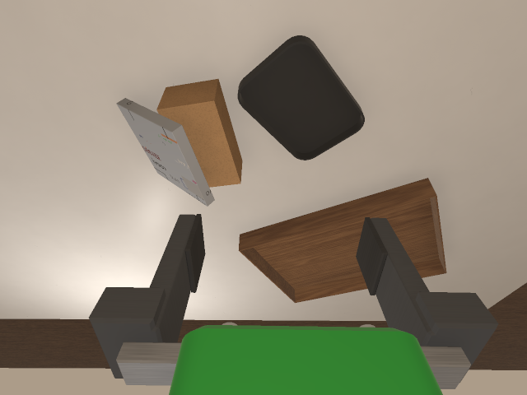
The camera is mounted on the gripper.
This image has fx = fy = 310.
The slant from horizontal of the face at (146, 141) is 41 degrees.
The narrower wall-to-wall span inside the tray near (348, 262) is 262 millimetres.
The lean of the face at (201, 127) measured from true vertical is 90 degrees.
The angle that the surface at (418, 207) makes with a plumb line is 90 degrees.
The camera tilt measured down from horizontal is 41 degrees.
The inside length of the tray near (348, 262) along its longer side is 329 millimetres.
